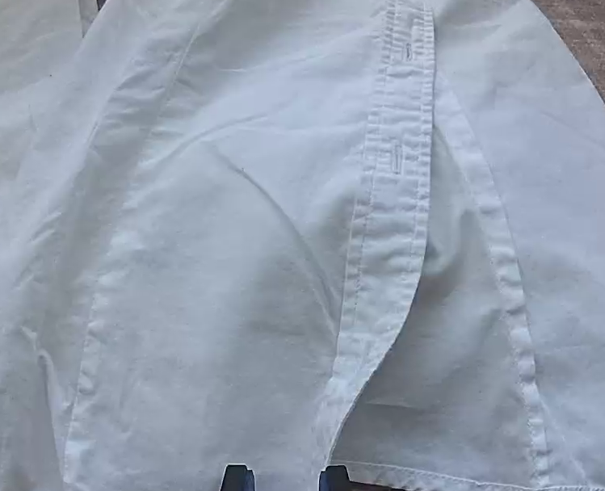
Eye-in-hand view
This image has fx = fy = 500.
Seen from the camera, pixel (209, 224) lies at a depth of 17.8 centimeters.
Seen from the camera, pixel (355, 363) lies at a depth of 14.7 centimeters.
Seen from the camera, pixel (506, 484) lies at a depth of 13.8 centimeters.
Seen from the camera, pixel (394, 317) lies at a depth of 15.1 centimeters.
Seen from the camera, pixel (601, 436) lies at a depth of 13.9 centimeters.
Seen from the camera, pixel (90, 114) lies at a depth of 20.1 centimeters.
